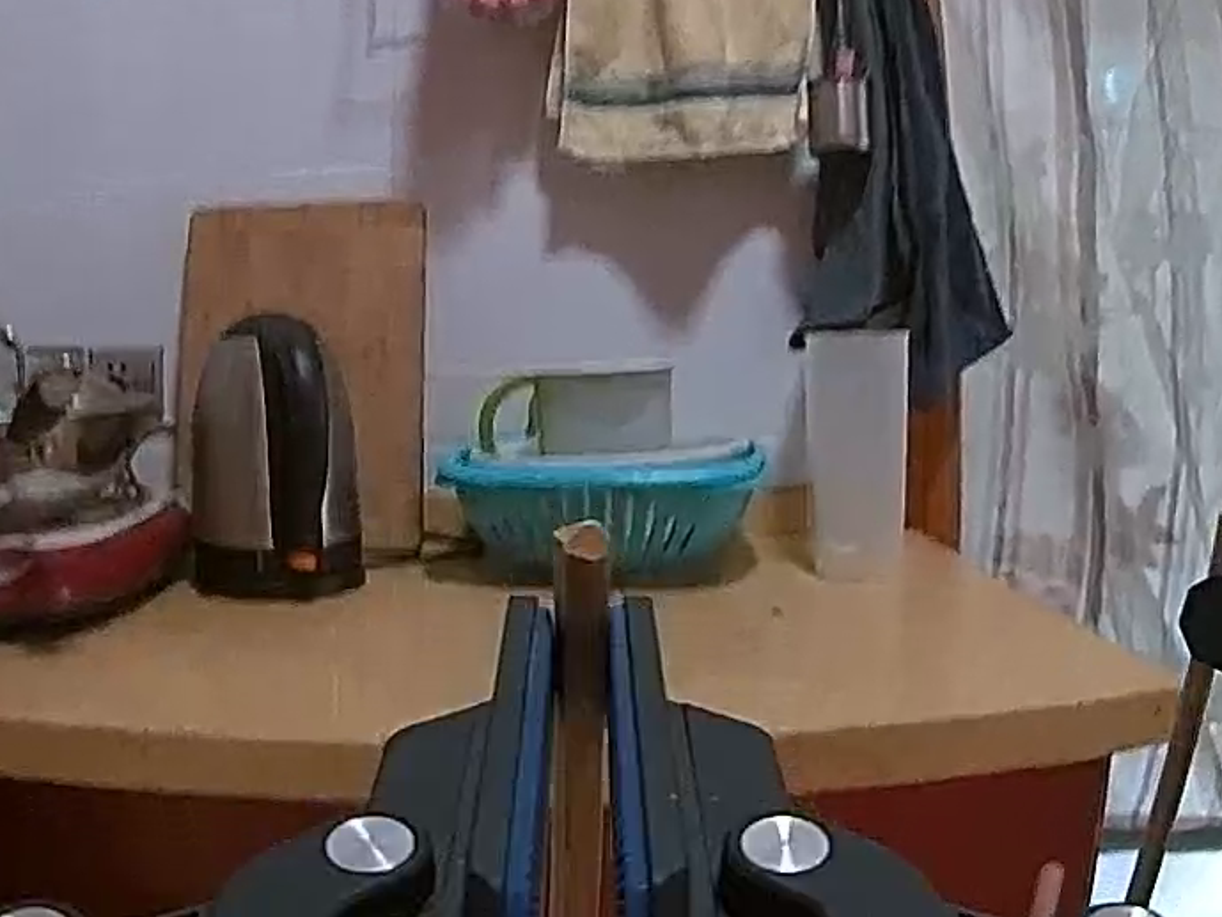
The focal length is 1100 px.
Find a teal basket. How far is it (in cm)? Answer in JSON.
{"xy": [665, 509], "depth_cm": 86.2}
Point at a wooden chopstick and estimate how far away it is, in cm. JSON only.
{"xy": [577, 550], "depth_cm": 11.7}
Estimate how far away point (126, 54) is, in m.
1.110
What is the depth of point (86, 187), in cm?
110.9
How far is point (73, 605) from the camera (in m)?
0.722
